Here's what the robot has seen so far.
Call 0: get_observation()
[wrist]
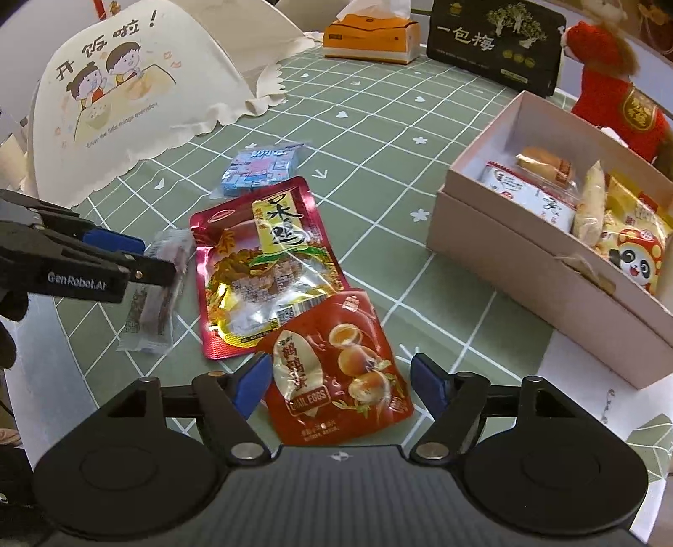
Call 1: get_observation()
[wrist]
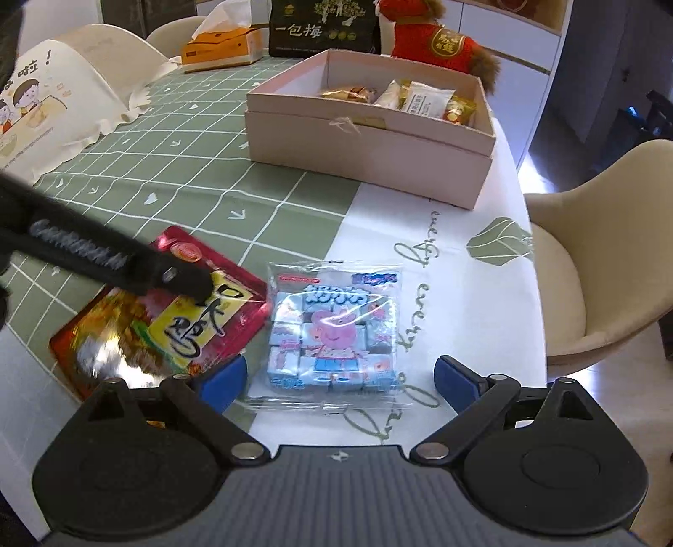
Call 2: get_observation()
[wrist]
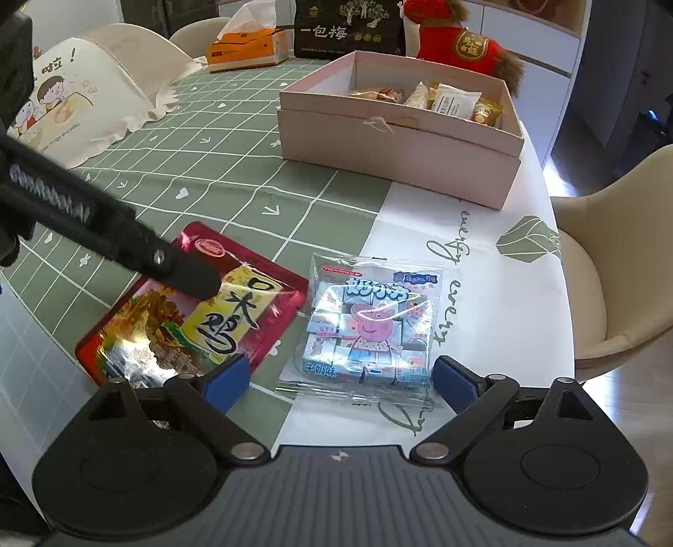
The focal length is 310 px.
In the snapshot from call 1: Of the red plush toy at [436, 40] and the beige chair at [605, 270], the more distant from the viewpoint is the beige chair.
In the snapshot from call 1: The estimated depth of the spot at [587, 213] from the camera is 58.8cm.
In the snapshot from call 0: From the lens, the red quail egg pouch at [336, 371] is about 15.1cm away.
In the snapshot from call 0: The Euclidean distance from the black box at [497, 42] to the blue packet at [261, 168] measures 42.6cm.
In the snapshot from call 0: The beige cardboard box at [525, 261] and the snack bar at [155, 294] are 24.7cm apart.
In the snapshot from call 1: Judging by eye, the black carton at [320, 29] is 45.3cm from the camera.
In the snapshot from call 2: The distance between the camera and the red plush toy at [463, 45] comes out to 35.3cm.
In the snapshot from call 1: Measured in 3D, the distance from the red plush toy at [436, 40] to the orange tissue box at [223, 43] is 39.2cm.
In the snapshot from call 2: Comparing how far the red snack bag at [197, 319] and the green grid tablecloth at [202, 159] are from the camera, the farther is the green grid tablecloth.
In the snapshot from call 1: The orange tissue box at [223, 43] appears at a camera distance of 44.3cm.
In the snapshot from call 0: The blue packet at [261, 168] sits 25.4cm from the camera.
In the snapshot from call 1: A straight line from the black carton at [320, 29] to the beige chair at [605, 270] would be 77.9cm long.
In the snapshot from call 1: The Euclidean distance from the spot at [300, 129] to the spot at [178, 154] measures 15.0cm.
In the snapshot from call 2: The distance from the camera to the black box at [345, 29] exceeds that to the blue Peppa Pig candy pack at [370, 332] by 30.6cm.
